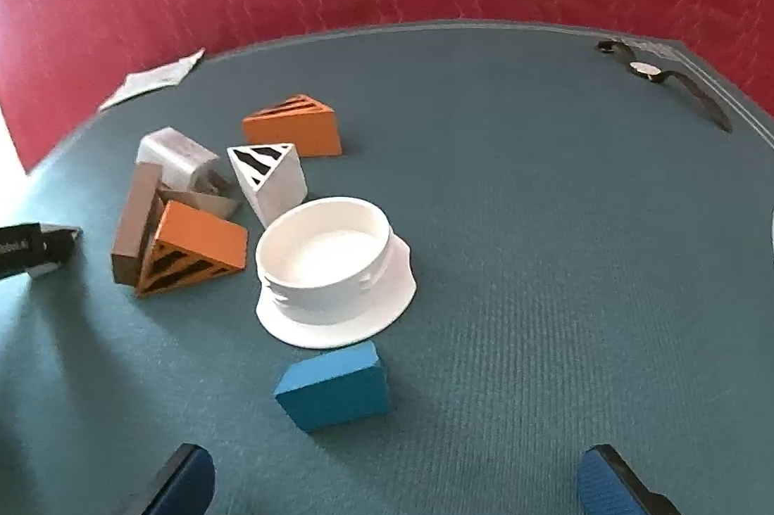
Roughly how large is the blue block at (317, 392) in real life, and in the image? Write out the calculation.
Actual size ≈ 3.2 cm
Edges: (280, 403), (385, 374)
Apparent size = √((385 - 280)² + (403 - 374)²) = 109 px
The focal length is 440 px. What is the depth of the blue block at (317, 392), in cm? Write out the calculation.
Depth = focal length × actual size / apparent size = 440 × 3.2 / 109 = 12.9 cm
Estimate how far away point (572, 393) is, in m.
0.128
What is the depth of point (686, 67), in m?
0.319
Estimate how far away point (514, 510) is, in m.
0.109
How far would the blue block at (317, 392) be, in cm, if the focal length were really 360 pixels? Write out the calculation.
Depth = focal length × actual size / apparent size = 360 × 3.2 / 109 = 10.6 cm
